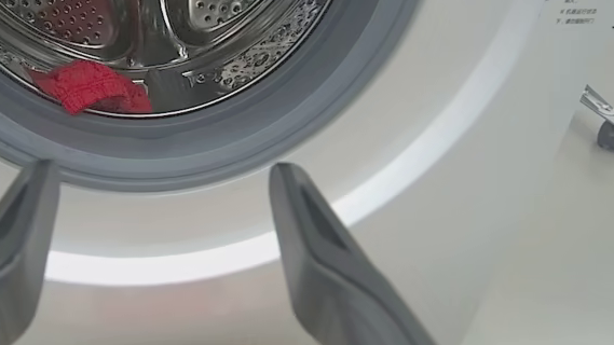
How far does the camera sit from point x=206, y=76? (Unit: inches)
13.5 inches
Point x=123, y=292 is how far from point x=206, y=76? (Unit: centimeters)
16.7 centimeters
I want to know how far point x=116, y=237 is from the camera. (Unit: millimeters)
359 millimeters
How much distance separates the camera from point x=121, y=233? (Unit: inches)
14.1 inches
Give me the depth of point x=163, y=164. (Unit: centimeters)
33.4 centimeters
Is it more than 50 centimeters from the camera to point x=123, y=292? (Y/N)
N
